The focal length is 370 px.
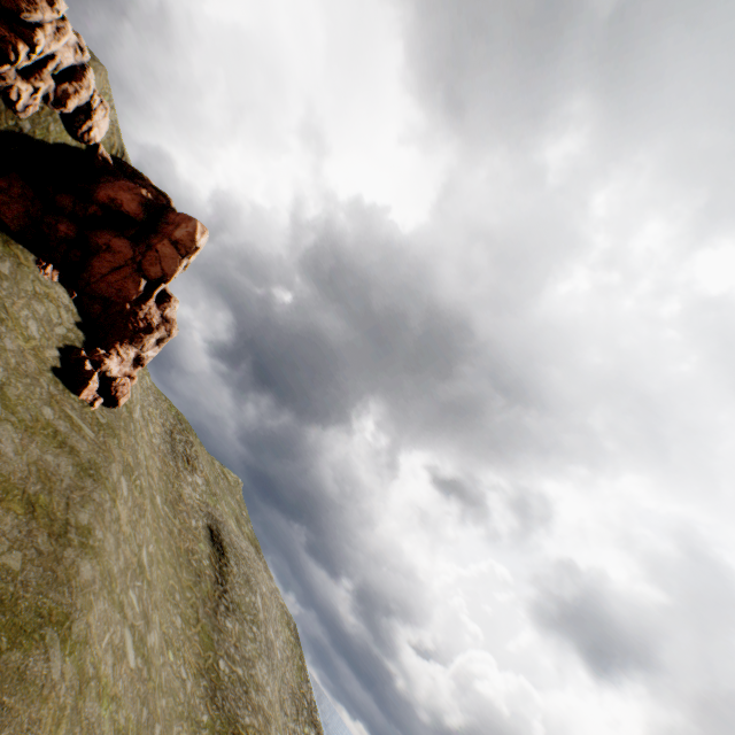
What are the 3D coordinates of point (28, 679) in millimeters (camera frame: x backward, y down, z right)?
(-9109, 7729, -8412)

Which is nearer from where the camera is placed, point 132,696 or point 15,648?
point 15,648

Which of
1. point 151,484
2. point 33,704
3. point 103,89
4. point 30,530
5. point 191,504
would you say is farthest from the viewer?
point 191,504

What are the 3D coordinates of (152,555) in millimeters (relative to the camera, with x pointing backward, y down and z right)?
(-20156, 10299, -11810)

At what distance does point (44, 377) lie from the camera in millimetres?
15070

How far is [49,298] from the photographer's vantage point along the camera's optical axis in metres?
17.3

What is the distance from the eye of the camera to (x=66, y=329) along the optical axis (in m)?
18.0

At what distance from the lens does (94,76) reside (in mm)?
19922

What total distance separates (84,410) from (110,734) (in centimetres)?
1185

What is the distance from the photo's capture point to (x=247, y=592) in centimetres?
3434

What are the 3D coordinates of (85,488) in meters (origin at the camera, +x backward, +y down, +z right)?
(-14.26, 4.70, -10.94)

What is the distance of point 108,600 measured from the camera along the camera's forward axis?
13.7 m

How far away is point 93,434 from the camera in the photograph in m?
16.4

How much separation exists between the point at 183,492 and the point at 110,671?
24.4 metres

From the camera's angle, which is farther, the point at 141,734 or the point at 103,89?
the point at 103,89

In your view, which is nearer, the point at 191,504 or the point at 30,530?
the point at 30,530

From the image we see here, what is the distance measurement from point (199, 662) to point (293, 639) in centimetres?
2955

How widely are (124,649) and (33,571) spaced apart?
614cm

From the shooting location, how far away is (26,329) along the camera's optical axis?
595 inches

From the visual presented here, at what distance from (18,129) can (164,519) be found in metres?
25.4

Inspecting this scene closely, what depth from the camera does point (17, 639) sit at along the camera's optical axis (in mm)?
9359

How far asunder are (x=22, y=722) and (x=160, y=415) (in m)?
35.4

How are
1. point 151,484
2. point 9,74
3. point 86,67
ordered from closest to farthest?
point 9,74
point 86,67
point 151,484
